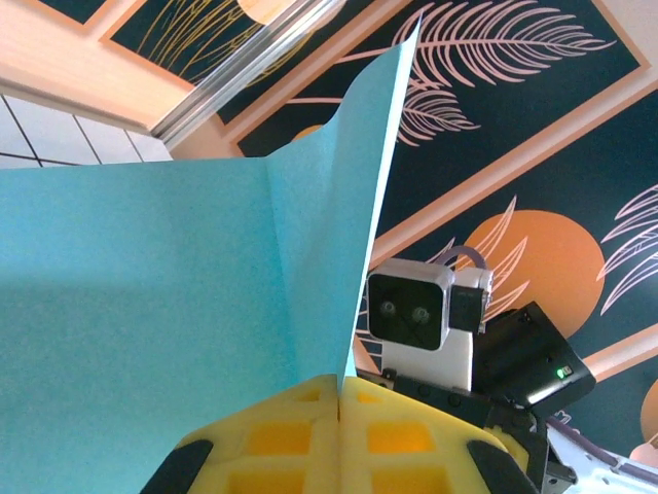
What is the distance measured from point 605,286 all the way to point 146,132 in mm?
850

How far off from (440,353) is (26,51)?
609 mm

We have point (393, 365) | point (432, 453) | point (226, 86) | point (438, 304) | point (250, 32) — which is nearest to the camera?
point (432, 453)

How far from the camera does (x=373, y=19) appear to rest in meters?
0.714

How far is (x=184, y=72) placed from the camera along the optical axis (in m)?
0.718

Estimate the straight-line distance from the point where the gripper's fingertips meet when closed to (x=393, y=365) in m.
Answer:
0.153

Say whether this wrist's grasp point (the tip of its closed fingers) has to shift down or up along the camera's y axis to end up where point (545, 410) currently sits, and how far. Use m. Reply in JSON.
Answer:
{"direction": "down", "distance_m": 0.070}

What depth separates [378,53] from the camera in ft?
2.353

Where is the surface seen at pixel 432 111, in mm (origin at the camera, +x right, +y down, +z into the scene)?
(182, -238, 700)

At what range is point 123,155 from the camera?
64.3cm

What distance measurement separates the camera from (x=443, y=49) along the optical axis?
27.07 inches

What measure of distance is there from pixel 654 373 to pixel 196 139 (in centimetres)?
90.9

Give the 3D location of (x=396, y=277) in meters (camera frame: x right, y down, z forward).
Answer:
(0.036, 0.015, 0.212)

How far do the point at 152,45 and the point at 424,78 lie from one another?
0.444 meters

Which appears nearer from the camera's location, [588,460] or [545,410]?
[545,410]

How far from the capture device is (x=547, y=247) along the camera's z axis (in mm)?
668

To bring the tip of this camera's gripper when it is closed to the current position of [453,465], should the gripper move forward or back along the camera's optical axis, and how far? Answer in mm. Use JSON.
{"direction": "back", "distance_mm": 36}

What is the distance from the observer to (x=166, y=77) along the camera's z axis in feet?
2.303

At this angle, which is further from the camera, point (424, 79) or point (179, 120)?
point (179, 120)

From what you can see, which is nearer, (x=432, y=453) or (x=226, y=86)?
(x=432, y=453)

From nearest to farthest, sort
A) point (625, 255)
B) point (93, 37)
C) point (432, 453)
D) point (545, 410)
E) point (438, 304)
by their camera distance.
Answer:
point (432, 453) < point (438, 304) < point (545, 410) < point (93, 37) < point (625, 255)

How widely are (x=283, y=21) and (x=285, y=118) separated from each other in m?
0.172

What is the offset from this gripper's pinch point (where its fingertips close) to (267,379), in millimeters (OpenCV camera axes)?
(-24, 15, 60)

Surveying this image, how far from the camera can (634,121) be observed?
2.045ft

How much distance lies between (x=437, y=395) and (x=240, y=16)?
0.689m

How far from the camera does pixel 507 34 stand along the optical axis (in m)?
0.661

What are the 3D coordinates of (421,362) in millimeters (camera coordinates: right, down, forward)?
(53, 64, 230)
